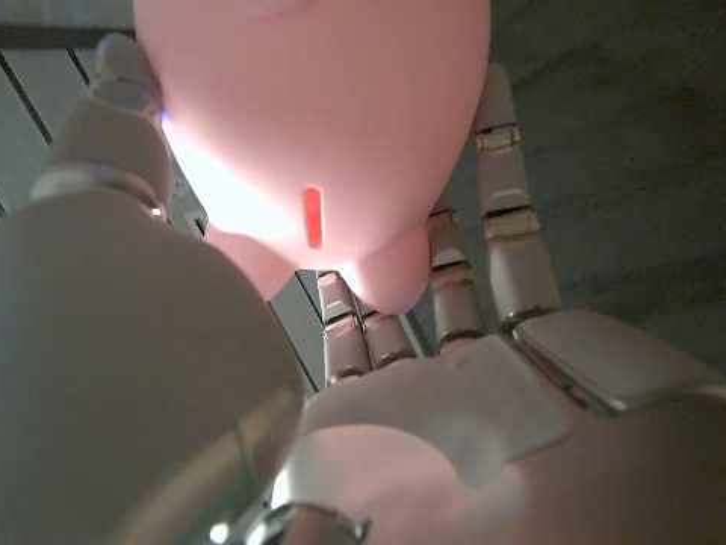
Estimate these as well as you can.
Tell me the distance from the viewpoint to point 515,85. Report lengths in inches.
22 in
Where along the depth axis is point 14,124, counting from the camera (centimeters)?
78 cm
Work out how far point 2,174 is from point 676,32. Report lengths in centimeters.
124 cm
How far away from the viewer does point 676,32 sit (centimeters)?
43 cm
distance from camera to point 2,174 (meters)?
0.73 m
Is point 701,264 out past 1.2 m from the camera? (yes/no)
no
